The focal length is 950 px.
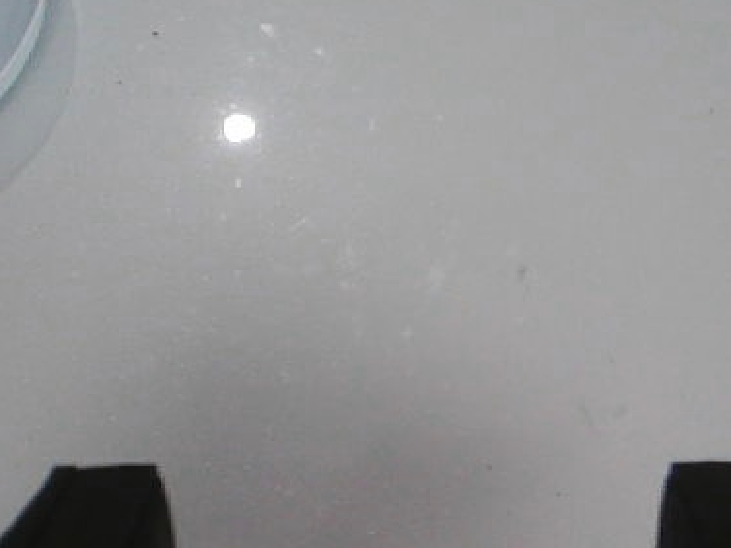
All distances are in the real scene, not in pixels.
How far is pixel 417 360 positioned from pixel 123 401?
0.104 meters

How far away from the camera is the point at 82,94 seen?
0.392m

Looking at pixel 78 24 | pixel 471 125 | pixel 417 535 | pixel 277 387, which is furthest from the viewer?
pixel 78 24

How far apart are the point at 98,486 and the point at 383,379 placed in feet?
0.783

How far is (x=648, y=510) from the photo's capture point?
31.8 cm

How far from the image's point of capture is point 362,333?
0.347m

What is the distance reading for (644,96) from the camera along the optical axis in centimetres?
38.4

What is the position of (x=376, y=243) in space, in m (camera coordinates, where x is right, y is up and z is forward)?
(0.004, 0.011, 0.361)

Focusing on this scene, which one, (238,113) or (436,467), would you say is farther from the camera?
(238,113)

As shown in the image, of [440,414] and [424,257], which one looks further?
[424,257]

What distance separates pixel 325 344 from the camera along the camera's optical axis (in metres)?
0.346

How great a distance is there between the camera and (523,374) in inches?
13.35

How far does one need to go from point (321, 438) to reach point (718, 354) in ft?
0.473

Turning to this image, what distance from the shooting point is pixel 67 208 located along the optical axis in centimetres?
37.1

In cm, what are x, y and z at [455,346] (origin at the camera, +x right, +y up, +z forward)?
(3.3, -2.6, 34.4)

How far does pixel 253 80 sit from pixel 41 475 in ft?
0.566

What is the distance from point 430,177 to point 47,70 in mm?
164

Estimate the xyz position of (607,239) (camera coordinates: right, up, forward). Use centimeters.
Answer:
(9.1, 1.3, 35.9)

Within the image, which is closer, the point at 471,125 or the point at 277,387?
the point at 277,387

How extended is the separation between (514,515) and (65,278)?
7.24 inches

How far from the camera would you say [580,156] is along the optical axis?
37.4cm

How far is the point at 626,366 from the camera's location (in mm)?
339

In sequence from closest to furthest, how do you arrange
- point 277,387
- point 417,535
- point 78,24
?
point 417,535 → point 277,387 → point 78,24
